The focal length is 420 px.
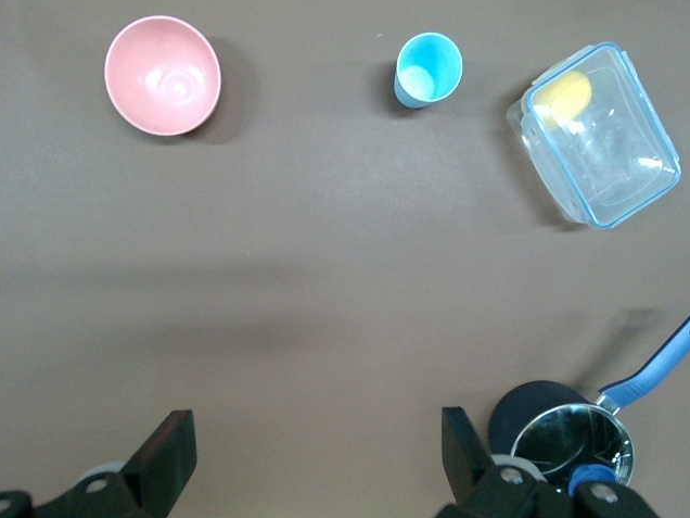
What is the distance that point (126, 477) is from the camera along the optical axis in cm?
11.3

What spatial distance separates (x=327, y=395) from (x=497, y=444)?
25.2 cm

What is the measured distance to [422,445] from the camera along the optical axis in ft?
2.048

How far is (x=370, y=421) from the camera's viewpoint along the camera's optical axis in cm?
61.5

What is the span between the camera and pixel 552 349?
0.612 meters

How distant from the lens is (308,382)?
1.978ft

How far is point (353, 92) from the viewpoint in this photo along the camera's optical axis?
1.811 ft

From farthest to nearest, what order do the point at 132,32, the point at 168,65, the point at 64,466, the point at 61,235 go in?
the point at 64,466, the point at 61,235, the point at 168,65, the point at 132,32

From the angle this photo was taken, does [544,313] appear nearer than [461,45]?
No

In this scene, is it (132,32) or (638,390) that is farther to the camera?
(638,390)

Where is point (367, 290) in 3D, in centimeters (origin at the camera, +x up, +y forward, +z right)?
(-4.4, 58.8, 3.1)

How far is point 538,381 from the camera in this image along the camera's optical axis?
61.7 centimetres

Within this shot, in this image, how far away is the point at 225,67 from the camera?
54.1 centimetres

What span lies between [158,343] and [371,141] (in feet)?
1.328

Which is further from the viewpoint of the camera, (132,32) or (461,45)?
(461,45)

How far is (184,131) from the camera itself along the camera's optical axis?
1.668ft

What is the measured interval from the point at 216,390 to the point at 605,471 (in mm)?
548

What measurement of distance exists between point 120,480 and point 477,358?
0.568 meters

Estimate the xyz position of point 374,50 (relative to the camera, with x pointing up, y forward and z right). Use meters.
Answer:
(0.272, 0.546, 0.039)

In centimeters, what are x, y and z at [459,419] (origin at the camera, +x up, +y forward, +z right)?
(-5.2, 13.4, 3.7)

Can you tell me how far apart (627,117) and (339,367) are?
49.7cm

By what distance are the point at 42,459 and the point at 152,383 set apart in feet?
0.647

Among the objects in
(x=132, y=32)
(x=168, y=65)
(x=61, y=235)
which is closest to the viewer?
(x=132, y=32)
